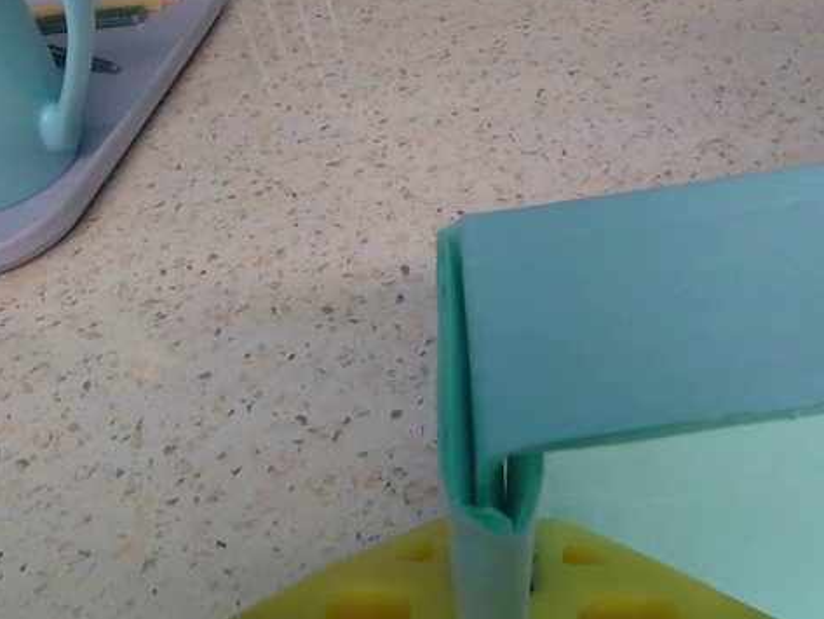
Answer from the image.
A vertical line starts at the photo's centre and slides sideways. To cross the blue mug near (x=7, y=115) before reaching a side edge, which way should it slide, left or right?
left
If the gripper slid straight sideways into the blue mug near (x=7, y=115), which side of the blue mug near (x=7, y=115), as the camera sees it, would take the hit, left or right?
right
